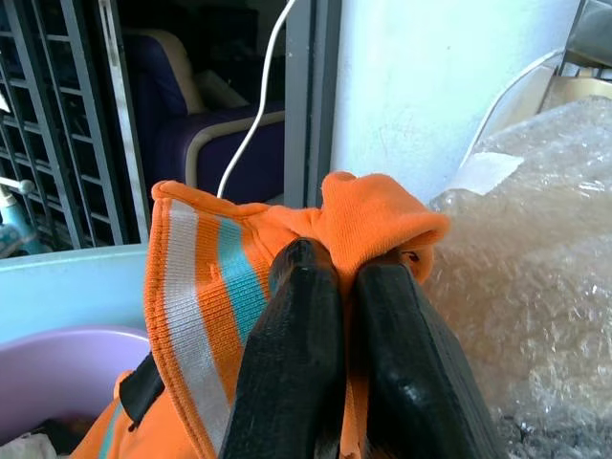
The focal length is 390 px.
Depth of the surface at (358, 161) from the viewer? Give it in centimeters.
75.3 centimetres.
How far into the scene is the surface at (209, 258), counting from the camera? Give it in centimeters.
11.0 centimetres.
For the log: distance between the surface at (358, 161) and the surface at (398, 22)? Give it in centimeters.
24.5 centimetres.
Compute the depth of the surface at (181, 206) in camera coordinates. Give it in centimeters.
11.3 centimetres.
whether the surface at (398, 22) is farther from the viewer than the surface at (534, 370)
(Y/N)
Y.
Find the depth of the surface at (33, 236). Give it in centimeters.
125.4 centimetres.
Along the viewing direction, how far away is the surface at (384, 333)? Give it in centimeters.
6.3 centimetres.
